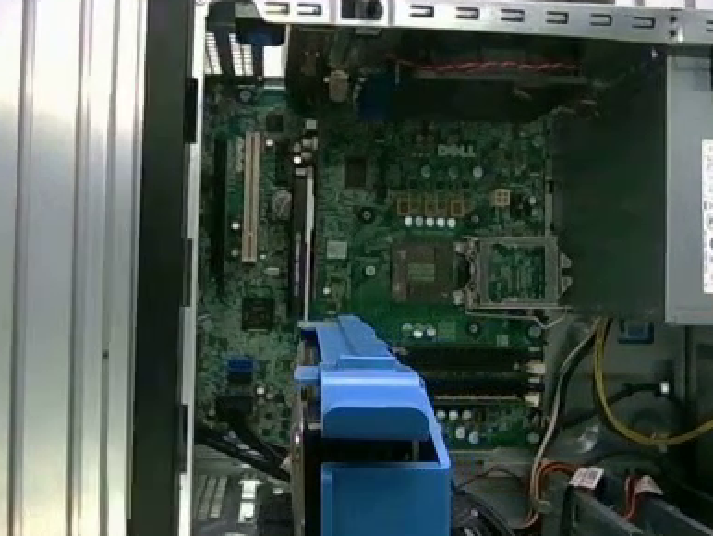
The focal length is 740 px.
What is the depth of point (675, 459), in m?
0.497
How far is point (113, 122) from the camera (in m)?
0.511
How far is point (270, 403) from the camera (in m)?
0.488
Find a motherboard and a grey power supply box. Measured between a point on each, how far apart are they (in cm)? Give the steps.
Motherboard: at (409, 224), depth ≈ 49.4 cm
Grey power supply box: at (688, 224), depth ≈ 36.6 cm
Gap across the image ≈ 12.4 cm
Depth gap = 49.4 - 36.6 = 12.8 cm
Total distance = √(gap across the image² + depth gap²) = √(12.4² + 12.8²) = 17.8 cm
